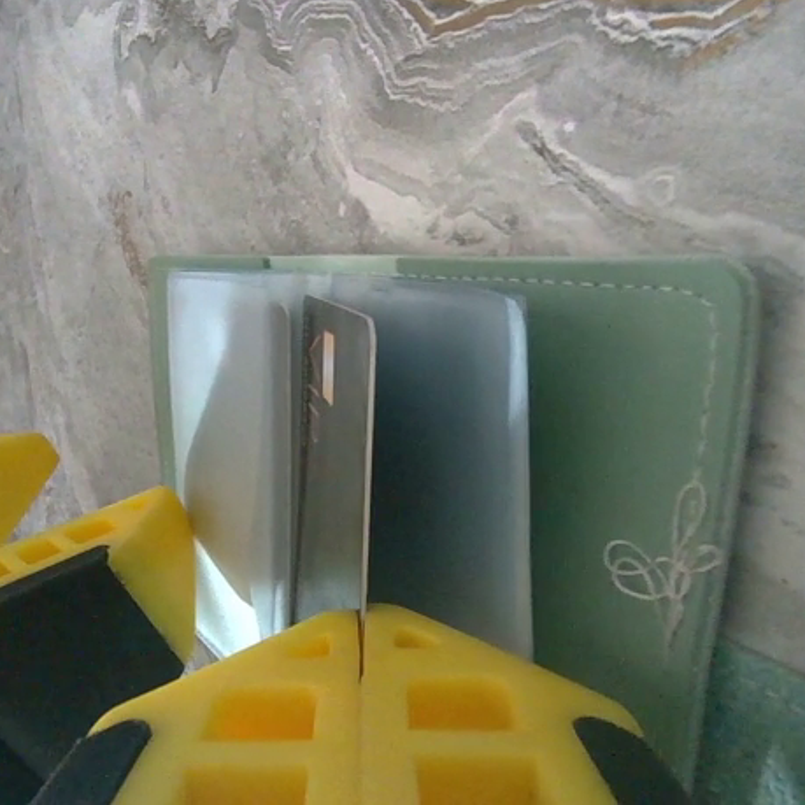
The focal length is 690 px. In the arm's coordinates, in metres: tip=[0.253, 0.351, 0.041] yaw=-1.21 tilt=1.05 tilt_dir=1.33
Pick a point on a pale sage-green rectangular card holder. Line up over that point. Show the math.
Pale sage-green rectangular card holder: at (632, 439)
Going straight down, the gripper lands at: (432, 627)
Error right in the image ≈ 0.030 m
Error up in the image ≈ 0.027 m
Image right, in the arm's axes = (cos(yaw), sin(yaw)) = (cos(-1.21), sin(-1.21)) = (0.353, -0.936)
Image up, in the arm's axes = (-sin(yaw), cos(yaw)) = (0.936, 0.353)
Move = error right * image right + error up * image up = 0.030 * (0.353, -0.936) + 0.027 * (0.936, 0.353) = (0.036, -0.019) m
New position = tip + move = (0.253, 0.351) + (0.036, -0.019) = (0.289, 0.332) m
Length of the move = sqrt(0.036^2 + (-0.019)^2) = 0.041 m
Lined up to begin with (within 0.02 m)? 0.041 >= 0.02, so no
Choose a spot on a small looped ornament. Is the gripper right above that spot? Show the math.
Small looped ornament: at (662, 569)
Going straight down, the gripper lands at: (432, 627)
Error right in the image ≈ 0.032 m
Error up in the image ≈ 0.013 m
Image right, in the arm's axes = (cos(yaw), sin(yaw)) = (cos(-1.21), sin(-1.21)) = (0.353, -0.936)
Image up, in the arm's axes = (-sin(yaw), cos(yaw)) = (0.936, 0.353)
Move = error right * image right + error up * image up = 0.032 * (0.353, -0.936) + 0.013 * (0.936, 0.353) = (0.023, -0.025) m
New position = tip + move = (0.253, 0.351) + (0.023, -0.025) = (0.276, 0.326) m
Length of the move = sqrt(0.023^2 + (-0.025)^2) = 0.034 m
Lined up (within 0.02 m)? 0.034 >= 0.02, so no
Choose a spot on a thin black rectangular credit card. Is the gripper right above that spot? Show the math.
Thin black rectangular credit card: at (337, 474)
Going straight down, the gripper lands at: (432, 627)
Error right in the image ≈ -0.010 m
Error up in the image ≈ 0.023 m
Image right, in the arm's axes = (cos(yaw), sin(yaw)) = (cos(-1.21), sin(-1.21)) = (0.353, -0.936)
Image up, in the arm's axes = (-sin(yaw), cos(yaw)) = (0.936, 0.353)
Move = error right * image right + error up * image up = -0.010 * (0.353, -0.936) + 0.023 * (0.936, 0.353) = (0.018, 0.017) m
New position = tip + move = (0.253, 0.351) + (0.018, 0.017) = (0.271, 0.368) m
Length of the move = sqrt(0.018^2 + 0.017^2) = 0.025 m
Lined up (within 0.02 m)? 0.025 >= 0.02, so no
